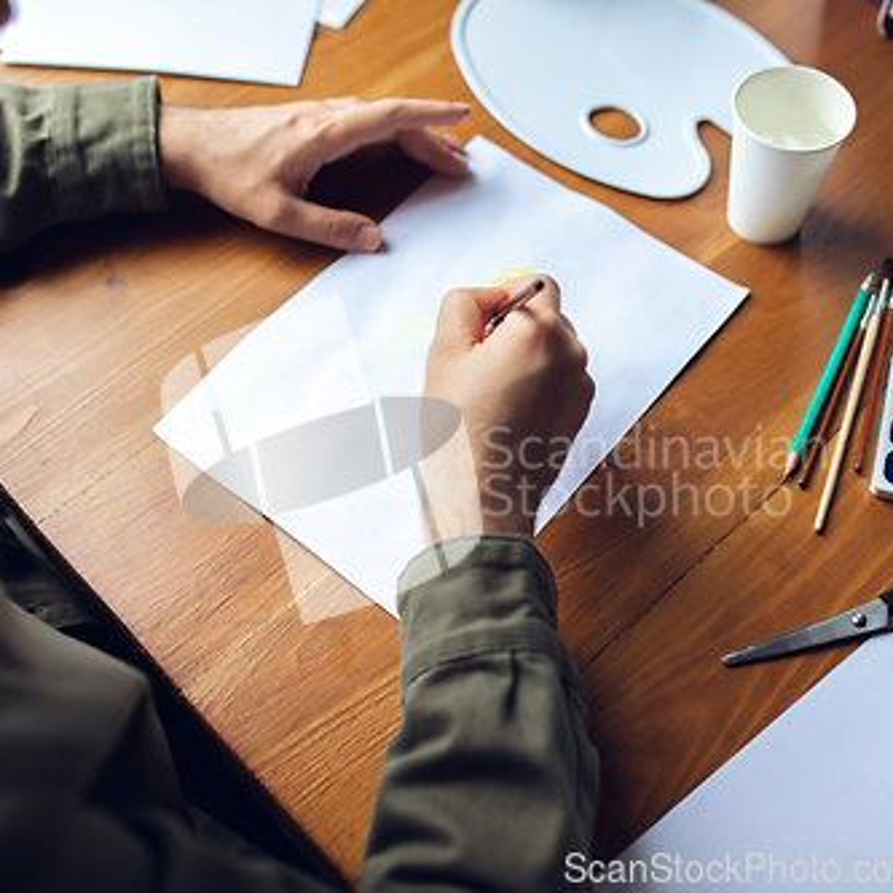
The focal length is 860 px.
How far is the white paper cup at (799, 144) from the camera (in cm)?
72.9
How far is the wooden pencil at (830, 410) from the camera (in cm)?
66.6
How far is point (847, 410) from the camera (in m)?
0.658
